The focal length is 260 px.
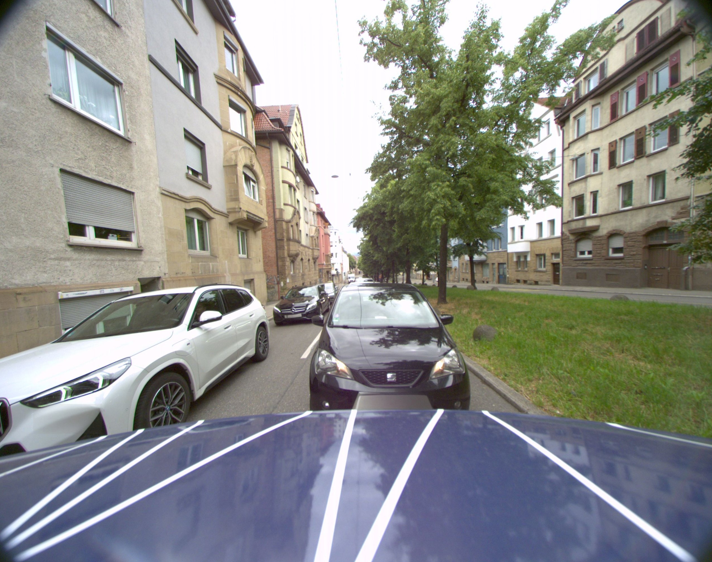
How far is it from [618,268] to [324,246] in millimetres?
38310

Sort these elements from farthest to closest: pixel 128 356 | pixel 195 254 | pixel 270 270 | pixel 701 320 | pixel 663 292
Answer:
pixel 270 270
pixel 663 292
pixel 195 254
pixel 701 320
pixel 128 356

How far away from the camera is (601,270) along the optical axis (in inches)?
770

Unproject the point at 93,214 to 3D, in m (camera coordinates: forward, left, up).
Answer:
(6.51, 6.76, 1.70)

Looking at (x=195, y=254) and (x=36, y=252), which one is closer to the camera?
(x=36, y=252)

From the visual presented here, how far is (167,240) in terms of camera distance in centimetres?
882

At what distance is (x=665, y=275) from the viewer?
52.3ft

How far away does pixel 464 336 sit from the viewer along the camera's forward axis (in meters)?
6.22

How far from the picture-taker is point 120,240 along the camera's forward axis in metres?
7.48

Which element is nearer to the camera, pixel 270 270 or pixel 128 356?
pixel 128 356

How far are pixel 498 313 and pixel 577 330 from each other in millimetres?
2772

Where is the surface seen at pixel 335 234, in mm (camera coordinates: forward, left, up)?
(72323, 6203, 13186)

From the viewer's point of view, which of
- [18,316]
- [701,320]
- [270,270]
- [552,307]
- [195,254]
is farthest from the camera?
[270,270]

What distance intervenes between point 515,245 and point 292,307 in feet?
93.1

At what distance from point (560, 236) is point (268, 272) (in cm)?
2654

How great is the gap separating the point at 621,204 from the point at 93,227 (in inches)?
1111

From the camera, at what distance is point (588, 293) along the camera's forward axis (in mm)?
18035

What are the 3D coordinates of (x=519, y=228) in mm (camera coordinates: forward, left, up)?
(27989, -17703, 5682)

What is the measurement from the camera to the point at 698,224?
5217 mm

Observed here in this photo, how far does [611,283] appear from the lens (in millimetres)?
18858

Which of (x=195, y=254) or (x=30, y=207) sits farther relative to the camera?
(x=195, y=254)

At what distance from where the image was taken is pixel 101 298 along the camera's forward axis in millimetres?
6371

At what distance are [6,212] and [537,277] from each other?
33.8 meters
